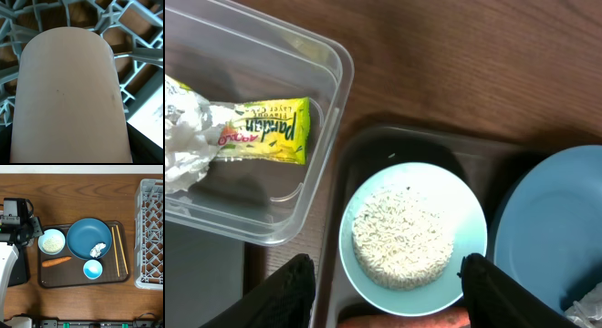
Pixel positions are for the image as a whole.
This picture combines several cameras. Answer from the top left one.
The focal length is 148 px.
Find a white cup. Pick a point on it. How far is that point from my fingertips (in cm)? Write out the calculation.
Where the fingertips would meet: at (64, 134), depth ≈ 9.5 cm
White cup: at (66, 90), depth ≈ 7.1 cm
Forward = object depth - fingertip depth = 7.1 - 9.5 = -2.4 cm
Right of the fingertips ≈ 0.1 cm
Down from the fingertips ≈ -3.0 cm
Straight-line distance = √(forward² + right² + down²) = √((-2.4)² + 0.1² + (-3.0)²) = 3.8 cm
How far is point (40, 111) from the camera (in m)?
0.07
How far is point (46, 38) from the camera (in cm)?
8.6
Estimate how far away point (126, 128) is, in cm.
7.9
